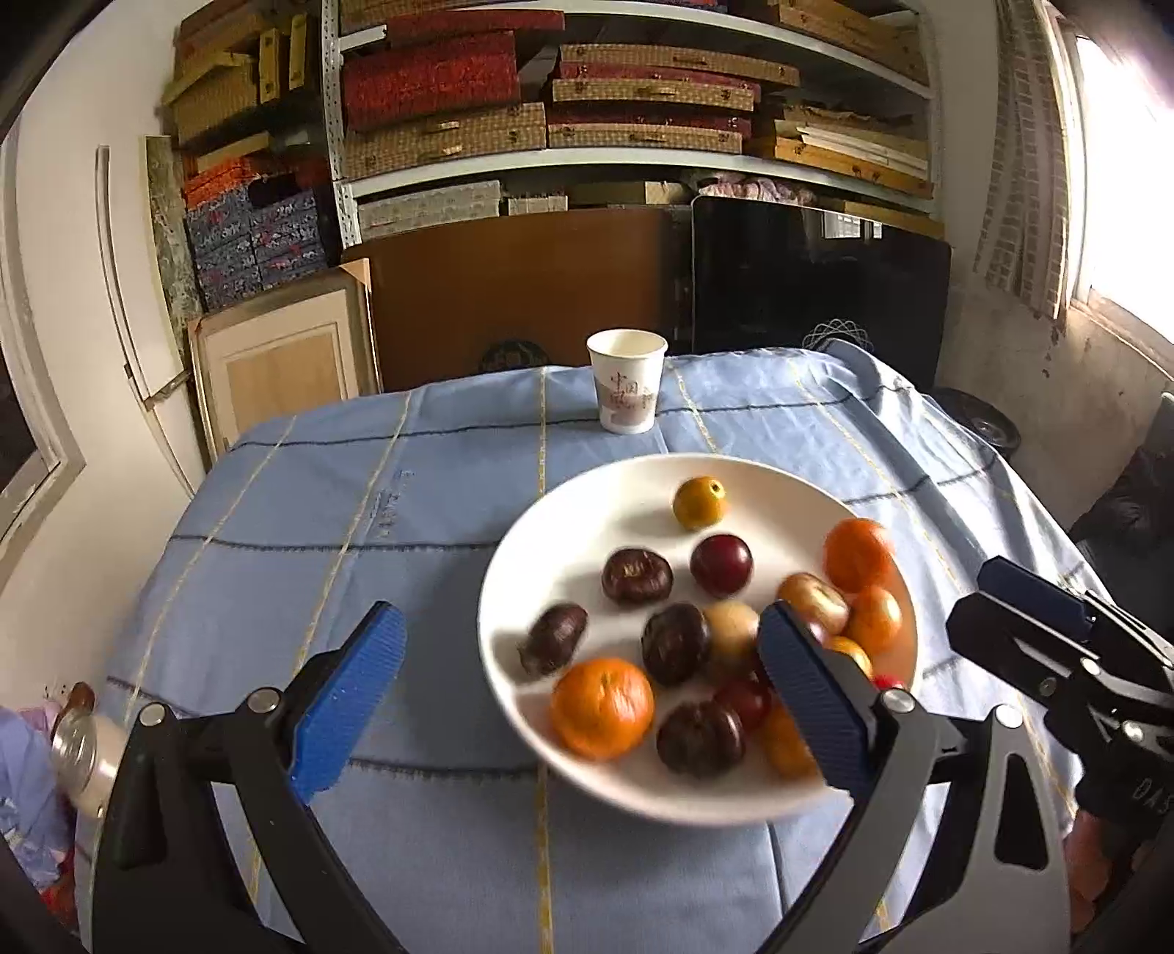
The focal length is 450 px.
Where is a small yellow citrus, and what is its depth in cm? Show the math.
Location: (699, 501)
Endpoints: (672, 511), (725, 494)
Apparent size = sqrt((725 - 672)**2 + (511 - 494)**2) = 56 px
Actual size ~ 3.7 cm
Distance from the camera = focal length * actual size / apparent size = 450 * 3.7 / 56 = 29.7 cm
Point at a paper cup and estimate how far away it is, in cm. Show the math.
Location: (626, 380)
Endpoints: (593, 381), (660, 381)
Apparent size = 660 - 593 = 67 px
Actual size ~ 6.1 cm
Distance from the camera = focal length * actual size / apparent size = 450 * 6.1 / 67 = 41.0 cm
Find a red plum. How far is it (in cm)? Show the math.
Location: (721, 563)
Endpoints: (700, 586), (744, 542)
Apparent size = sqrt((744 - 700)**2 + (586 - 542)**2) = 62 px
Actual size ~ 3.6 cm
Distance from the camera = focal length * actual size / apparent size = 450 * 3.6 / 62 = 26.1 cm
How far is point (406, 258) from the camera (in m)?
1.03
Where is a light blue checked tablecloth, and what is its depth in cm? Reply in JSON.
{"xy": [412, 529], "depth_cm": 33.4}
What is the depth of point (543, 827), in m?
0.17
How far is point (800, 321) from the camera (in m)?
1.12
